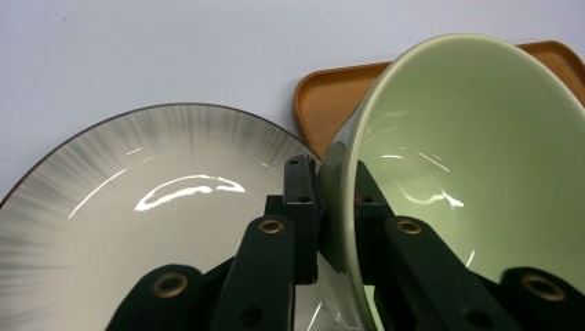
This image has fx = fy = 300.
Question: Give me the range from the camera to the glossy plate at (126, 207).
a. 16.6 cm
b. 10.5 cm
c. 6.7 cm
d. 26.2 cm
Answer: a

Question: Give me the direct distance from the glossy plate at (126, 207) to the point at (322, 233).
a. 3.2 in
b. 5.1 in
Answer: b

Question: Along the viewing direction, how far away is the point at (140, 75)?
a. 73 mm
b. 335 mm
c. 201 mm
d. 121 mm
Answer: c

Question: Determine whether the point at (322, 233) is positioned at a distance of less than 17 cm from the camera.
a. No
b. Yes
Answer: b

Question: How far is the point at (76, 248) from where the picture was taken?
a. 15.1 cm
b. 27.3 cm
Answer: a

